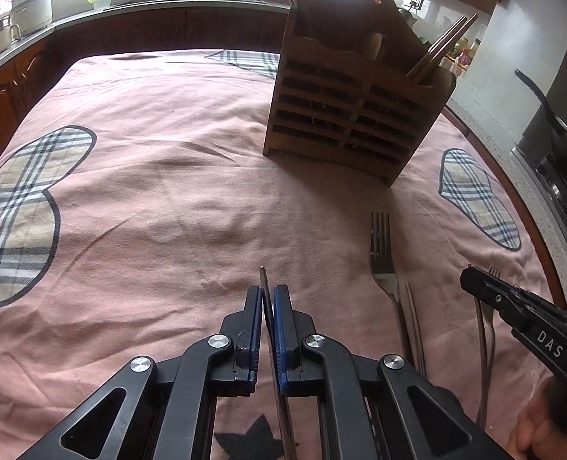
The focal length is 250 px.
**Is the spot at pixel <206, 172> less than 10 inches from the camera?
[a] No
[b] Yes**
b

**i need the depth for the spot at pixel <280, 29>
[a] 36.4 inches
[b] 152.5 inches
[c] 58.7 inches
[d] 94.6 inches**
a

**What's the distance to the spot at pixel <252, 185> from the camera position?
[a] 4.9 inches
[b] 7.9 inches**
b

